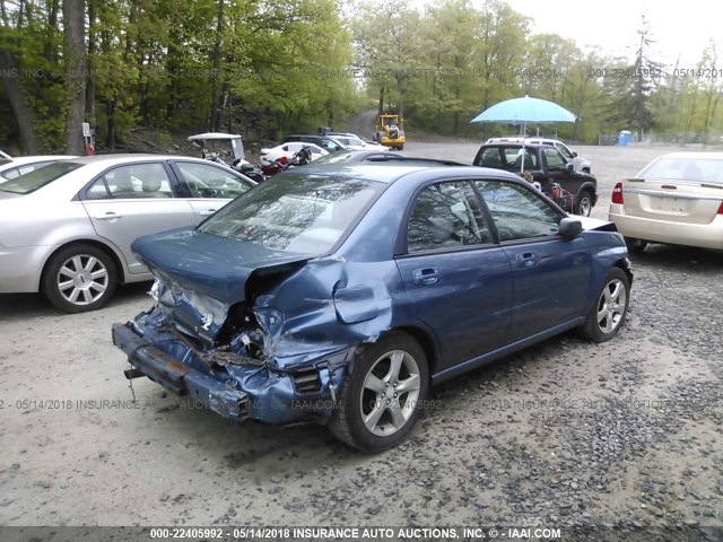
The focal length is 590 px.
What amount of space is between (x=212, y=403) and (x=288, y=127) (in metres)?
40.8

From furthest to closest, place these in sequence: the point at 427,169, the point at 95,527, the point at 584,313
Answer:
the point at 584,313 > the point at 427,169 > the point at 95,527

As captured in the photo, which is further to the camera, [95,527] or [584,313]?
[584,313]

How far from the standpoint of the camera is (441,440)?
11.5 feet

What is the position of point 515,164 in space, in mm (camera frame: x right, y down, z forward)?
(2980, -2063, 11484)

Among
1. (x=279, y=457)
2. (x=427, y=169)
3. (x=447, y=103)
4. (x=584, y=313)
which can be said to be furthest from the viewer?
(x=447, y=103)

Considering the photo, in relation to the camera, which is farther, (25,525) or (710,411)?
(710,411)

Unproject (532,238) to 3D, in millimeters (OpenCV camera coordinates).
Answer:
(1236, -233, 4293)

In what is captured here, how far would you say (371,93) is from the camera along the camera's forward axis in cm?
6225

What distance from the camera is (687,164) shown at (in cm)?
818

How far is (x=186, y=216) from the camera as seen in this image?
6375 mm

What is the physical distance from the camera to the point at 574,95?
7581cm

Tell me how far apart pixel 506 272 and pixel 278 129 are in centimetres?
3934

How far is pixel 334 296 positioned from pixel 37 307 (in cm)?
425

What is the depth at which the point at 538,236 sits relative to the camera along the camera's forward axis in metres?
4.36

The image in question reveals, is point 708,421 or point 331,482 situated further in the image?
point 708,421

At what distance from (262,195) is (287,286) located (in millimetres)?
1302

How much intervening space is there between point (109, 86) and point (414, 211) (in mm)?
17776

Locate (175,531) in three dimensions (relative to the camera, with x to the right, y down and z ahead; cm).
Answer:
(-84, 118, 269)

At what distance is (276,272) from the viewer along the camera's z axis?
9.95 feet

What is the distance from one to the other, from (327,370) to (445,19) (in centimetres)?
6529

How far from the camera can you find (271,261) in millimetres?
3055

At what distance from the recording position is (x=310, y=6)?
28000 mm
